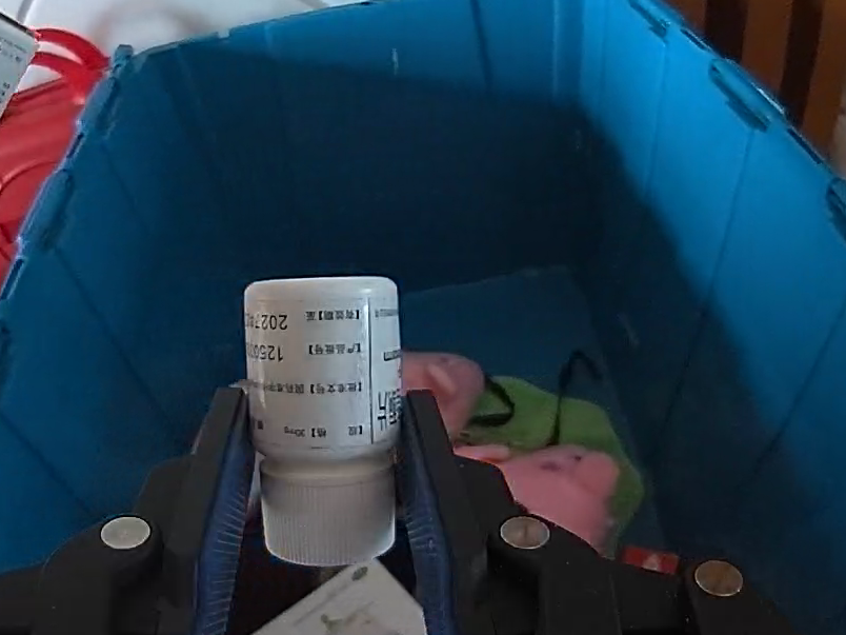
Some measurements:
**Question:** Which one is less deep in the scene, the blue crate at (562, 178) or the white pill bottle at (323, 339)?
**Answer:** the white pill bottle

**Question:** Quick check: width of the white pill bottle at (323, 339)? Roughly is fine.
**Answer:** 3 centimeters

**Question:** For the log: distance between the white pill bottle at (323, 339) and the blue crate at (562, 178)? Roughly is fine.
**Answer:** 48 centimeters

